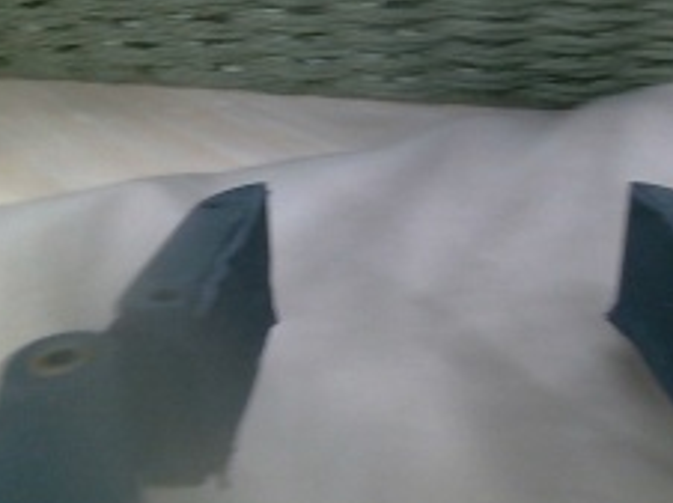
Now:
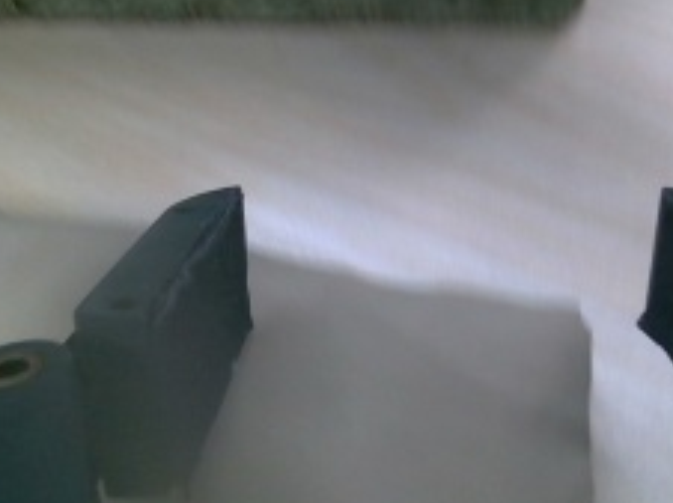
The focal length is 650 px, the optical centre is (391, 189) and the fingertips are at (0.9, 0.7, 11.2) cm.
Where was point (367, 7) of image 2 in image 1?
[448, 73]
